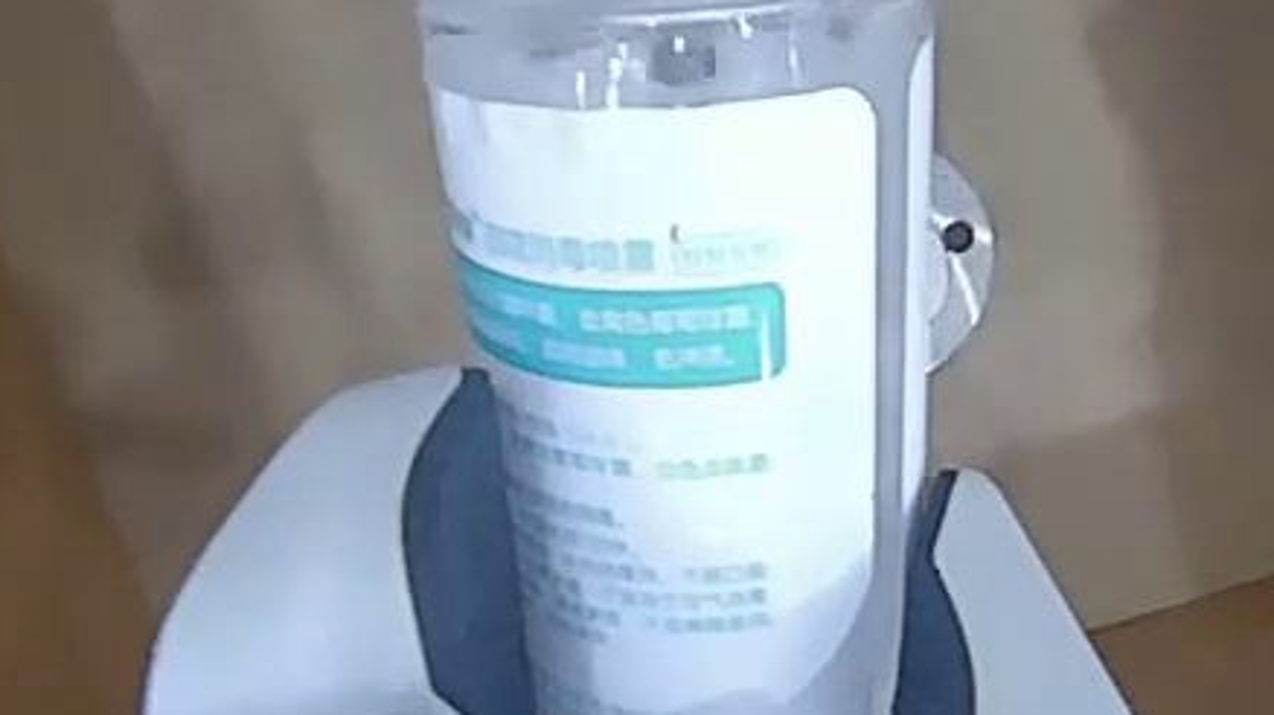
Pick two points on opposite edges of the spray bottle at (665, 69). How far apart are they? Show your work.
True size ≈ 3.7 cm
Edges: (426, 72), (932, 66)
Apparent size = √((932 − 426)² + (72 − 66)²) = 506 px
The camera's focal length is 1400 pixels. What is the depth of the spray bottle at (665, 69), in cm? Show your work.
Distance = focal length × true size / apparent size = 1400 × 3.7 / 506 = 10.2 cm
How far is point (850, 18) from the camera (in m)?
0.097
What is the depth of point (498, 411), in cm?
11.7
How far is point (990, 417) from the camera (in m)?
0.325
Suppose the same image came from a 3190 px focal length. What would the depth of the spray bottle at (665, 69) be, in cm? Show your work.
Distance = focal length × true size / apparent size = 3190 × 3.7 / 506 = 23.3 cm
